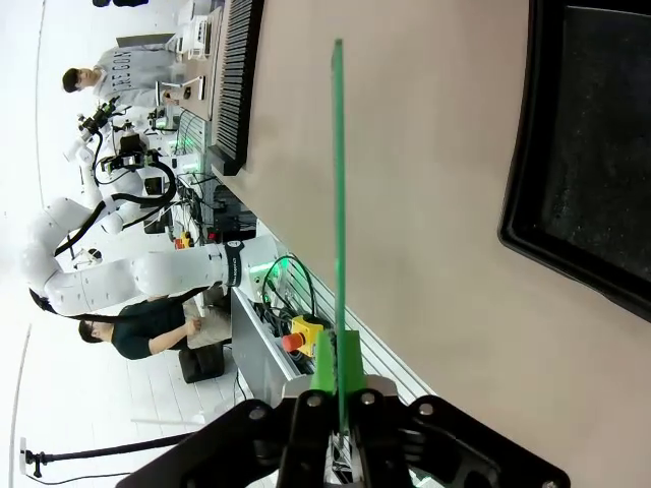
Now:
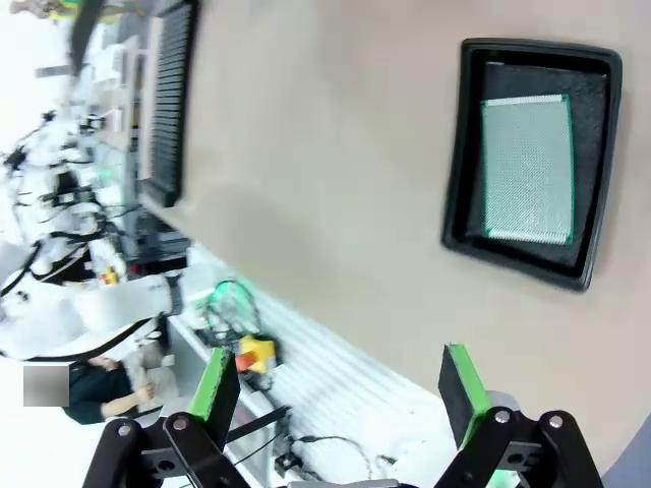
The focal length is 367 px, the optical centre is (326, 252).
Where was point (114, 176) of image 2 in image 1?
[195, 144]
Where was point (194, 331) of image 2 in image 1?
[253, 305]
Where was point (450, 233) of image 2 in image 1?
[511, 224]
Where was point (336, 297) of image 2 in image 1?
[379, 287]
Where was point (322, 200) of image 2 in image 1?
[374, 175]
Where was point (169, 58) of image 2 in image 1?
[237, 24]
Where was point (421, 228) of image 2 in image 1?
[479, 215]
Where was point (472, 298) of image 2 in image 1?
[530, 312]
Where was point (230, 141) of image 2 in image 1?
[289, 108]
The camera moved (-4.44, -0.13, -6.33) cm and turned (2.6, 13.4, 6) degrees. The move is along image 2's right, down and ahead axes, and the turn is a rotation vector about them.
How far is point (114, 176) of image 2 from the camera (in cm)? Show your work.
In image 1: (195, 144)
Lens distortion: too large to triangulate
Depth: about 185.9 cm
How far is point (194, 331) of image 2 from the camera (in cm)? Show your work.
In image 1: (253, 305)
Lens distortion: too large to triangulate
Depth: about 112.7 cm
